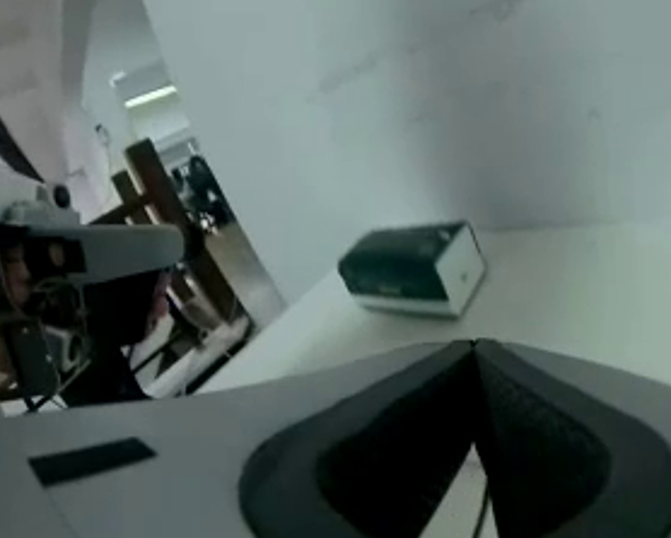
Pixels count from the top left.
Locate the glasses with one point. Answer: not in frame
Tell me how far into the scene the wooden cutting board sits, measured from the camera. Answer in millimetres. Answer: not found
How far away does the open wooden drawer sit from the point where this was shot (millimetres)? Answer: open wooden drawer not visible
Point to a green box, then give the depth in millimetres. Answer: column 406, row 266, 396mm
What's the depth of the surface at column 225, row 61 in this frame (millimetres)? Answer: 753mm
